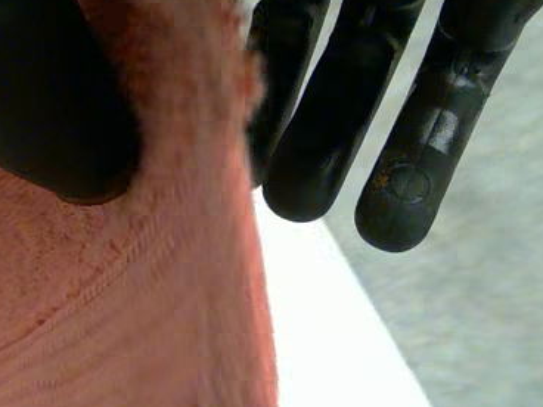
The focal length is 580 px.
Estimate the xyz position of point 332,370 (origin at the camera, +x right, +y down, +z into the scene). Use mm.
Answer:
(61, 170, 590)

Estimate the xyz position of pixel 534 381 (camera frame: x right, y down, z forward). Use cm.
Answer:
(29.0, 19.7, 66.0)

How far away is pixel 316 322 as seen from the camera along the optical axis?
61.1cm

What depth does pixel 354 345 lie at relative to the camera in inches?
25.53

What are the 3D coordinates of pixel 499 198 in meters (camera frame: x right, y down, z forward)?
(0.239, -0.005, 0.638)

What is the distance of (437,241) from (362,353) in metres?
0.153

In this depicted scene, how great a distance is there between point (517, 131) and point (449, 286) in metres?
0.186

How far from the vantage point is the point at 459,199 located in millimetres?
657

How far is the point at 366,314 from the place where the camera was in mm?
708

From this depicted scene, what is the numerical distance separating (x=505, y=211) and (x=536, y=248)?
0.161 feet

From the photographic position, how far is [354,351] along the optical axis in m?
0.643

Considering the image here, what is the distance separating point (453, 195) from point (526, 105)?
0.379 ft

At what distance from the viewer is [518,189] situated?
0.627 m

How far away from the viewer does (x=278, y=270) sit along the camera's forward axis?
600mm

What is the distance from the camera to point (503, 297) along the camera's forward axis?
25.82 inches

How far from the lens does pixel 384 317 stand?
28.63 inches
